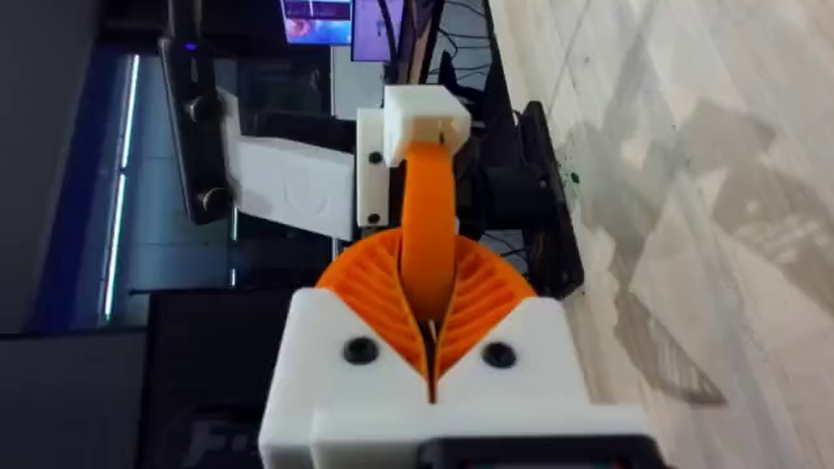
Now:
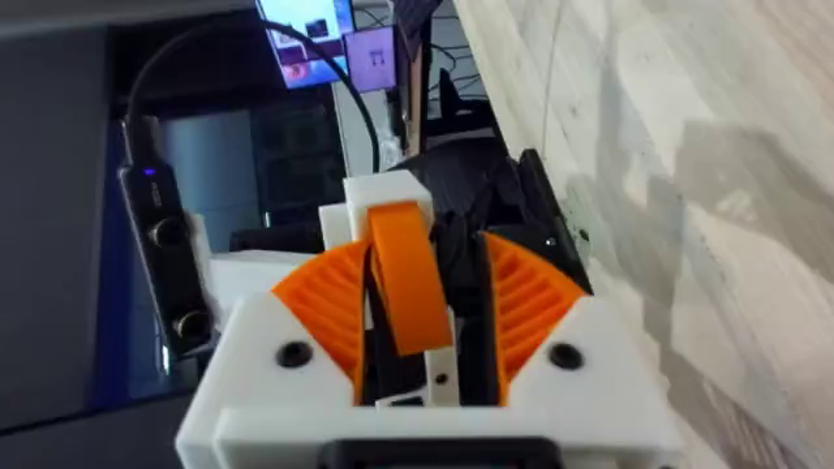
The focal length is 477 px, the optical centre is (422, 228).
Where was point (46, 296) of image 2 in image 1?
out of view
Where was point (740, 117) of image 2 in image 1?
[744, 49]
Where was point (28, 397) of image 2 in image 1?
out of view
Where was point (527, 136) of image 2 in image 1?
[534, 89]
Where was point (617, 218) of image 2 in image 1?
[611, 158]
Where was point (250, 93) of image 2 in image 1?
[247, 43]
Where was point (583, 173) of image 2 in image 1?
[586, 122]
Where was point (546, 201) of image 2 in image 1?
[543, 148]
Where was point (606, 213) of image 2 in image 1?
[602, 154]
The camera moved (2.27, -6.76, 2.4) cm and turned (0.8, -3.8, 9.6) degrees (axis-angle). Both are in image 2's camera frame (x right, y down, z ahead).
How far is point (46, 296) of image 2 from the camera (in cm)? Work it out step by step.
Match in image 1: out of view, so can't triangulate
Depth by eye ≈ 195.3 cm
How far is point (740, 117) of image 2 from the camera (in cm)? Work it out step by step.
Match in image 1: (744, 49)
Lens distortion: small
Corrected for the turn = (744, 49) rotated by (-0.8, 3.8, -9.6) degrees = (754, -7)
Shift in y = -7 − 117 = -124 px
Pixels from centre = -7 − 228 = -235 px
Depth = (focal length × move down − pixels from centre × move ahead) / shift = (477 × (-6.76) − (-235) × 2.4) / (-124) = (-3224.52 − (-564)) / (-124) = -2660.52 / (-124) = 21.5 cm
